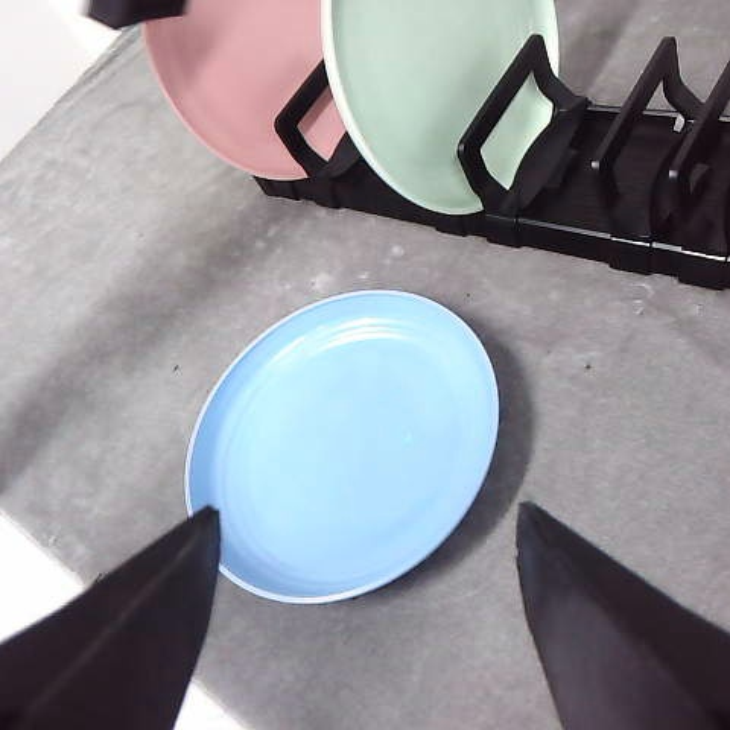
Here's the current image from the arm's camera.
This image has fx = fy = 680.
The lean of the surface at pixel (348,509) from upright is 87 deg.
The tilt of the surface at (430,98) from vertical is 18 deg.
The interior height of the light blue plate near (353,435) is 2.0 cm.
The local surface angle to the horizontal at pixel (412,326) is 40 deg.
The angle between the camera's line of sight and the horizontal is 50 deg.
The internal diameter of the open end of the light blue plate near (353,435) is 18.8 cm.
